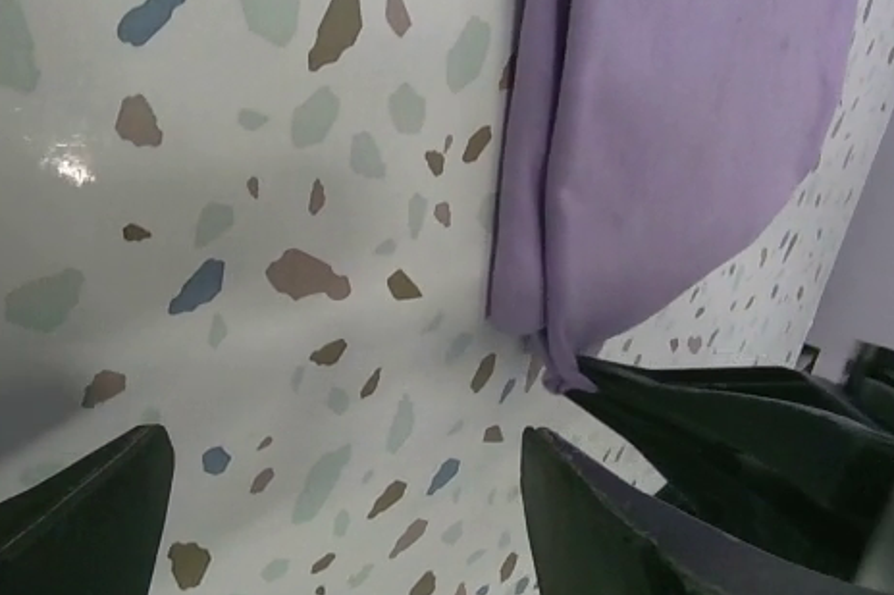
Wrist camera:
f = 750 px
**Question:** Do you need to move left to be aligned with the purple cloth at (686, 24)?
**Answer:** no

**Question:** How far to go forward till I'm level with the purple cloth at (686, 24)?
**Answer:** 16 centimetres

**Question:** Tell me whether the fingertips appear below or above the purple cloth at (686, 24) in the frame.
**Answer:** below

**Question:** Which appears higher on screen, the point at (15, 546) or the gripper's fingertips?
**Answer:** the gripper's fingertips

